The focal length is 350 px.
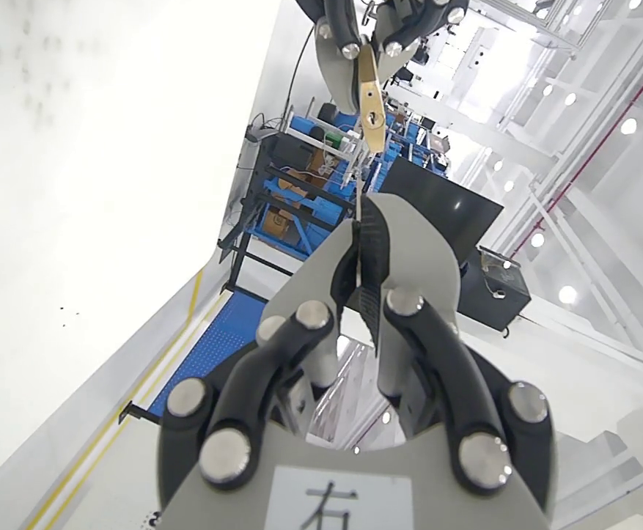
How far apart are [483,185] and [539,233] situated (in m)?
1.477

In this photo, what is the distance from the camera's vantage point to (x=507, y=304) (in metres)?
3.257

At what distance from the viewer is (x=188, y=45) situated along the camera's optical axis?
328mm

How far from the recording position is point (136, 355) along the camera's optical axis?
2628 mm

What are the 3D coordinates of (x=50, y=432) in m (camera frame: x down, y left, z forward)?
(0.919, 1.468, 2.002)

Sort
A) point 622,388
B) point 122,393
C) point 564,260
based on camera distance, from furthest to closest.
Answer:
point 564,260, point 622,388, point 122,393

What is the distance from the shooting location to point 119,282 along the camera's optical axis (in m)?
0.464

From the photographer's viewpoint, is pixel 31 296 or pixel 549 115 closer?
pixel 31 296

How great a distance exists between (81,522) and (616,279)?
5.934 metres

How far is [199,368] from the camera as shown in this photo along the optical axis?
3.273 meters

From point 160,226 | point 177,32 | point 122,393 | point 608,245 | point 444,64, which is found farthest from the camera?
point 444,64

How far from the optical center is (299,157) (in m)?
2.412

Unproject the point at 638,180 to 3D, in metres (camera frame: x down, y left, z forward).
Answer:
(-1.131, -4.432, 4.328)

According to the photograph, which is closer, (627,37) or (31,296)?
(31,296)

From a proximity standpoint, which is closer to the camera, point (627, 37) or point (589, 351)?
point (589, 351)

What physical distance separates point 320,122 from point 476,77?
4256 millimetres

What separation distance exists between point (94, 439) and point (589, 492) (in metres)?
6.061

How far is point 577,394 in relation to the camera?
3160 mm

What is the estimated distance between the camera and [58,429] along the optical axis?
207.4 cm

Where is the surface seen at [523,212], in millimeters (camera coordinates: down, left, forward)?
(-857, -3460, 5597)

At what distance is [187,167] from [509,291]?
339.8 cm

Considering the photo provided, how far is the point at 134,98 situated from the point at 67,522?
307.0 cm

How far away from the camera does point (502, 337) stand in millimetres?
3360
